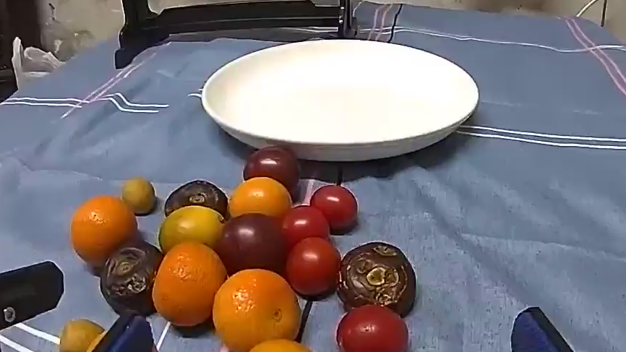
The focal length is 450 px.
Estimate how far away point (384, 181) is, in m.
0.32
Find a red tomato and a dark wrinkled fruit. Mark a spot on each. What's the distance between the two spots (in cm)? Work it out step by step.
Red tomato: pixel (337, 202), depth ≈ 27.2 cm
Dark wrinkled fruit: pixel (376, 275), depth ≈ 22.1 cm
Gap across the image ≈ 4.0 cm
Depth gap = 27.2 - 22.1 = 5.1 cm
Total distance = √(gap across the image² + depth gap²) = √(4.0² + 5.1²) = 6.5 cm
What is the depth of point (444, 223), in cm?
27.3
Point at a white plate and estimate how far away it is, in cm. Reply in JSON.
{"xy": [337, 98], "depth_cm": 43.9}
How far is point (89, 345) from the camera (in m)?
0.18
